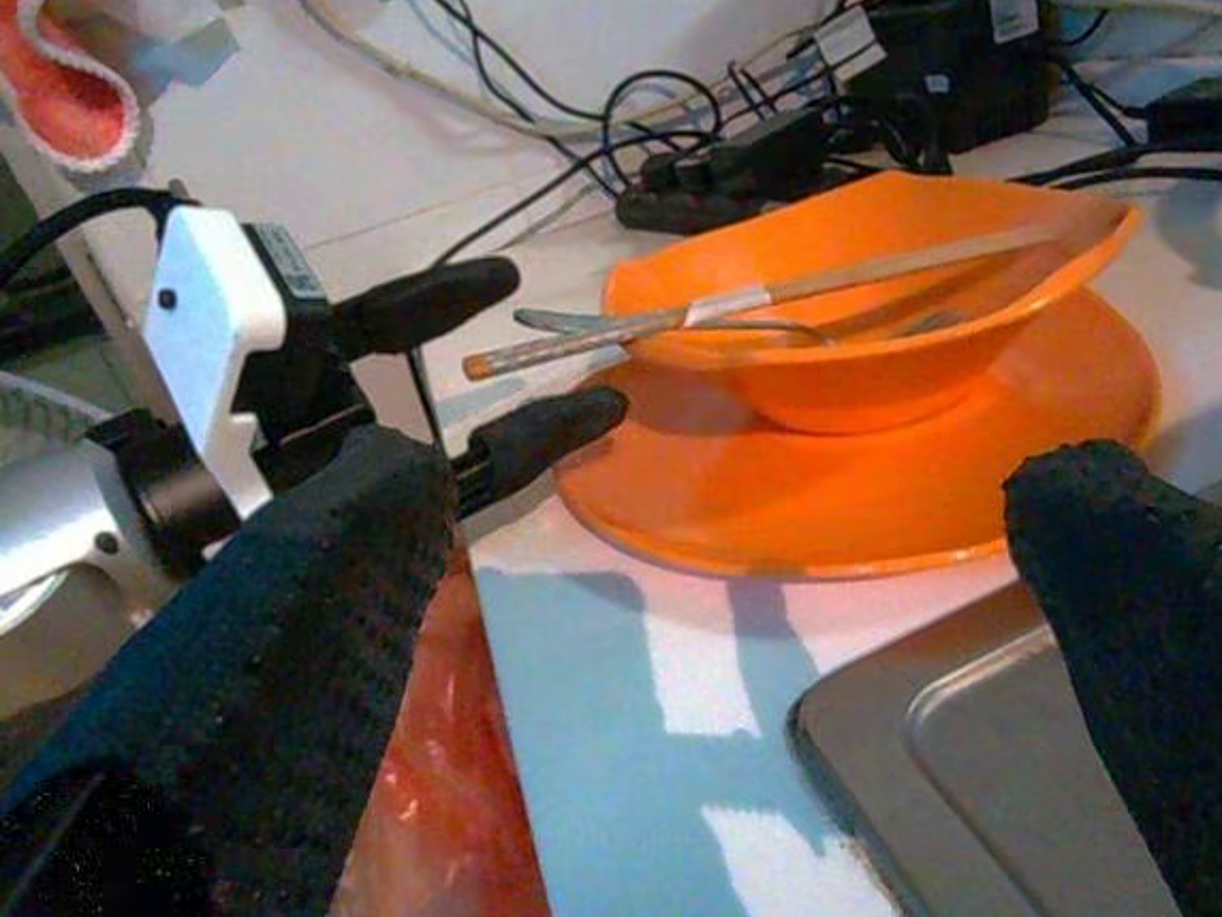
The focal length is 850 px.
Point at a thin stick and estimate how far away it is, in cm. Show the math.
Position in the image: (539, 351)
Opposite edges: (464, 369), (1051, 226)
Span in the image = √((1051 − 464)² + (369 − 226)²) = 604 px
Real span ≈ 21.7 cm
Depth = focal length × real span / span in the image = 850 × 21.7 / 604 = 30.5 cm
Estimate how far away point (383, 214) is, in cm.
73.4
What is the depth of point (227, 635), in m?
0.061
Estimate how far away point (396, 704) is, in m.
0.086
